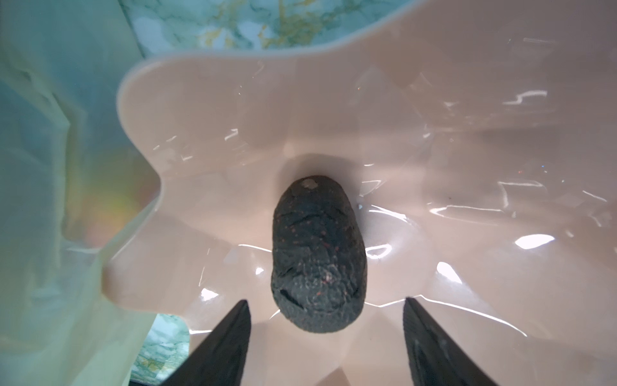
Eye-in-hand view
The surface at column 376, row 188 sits 4.6in from the camera.
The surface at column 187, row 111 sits 2.4in from the camera.
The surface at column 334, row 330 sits 4.3in from the camera.
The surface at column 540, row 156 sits 3.8in from the camera.
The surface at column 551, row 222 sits 4.2in from the camera.
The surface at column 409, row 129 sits 4.0in from the camera.
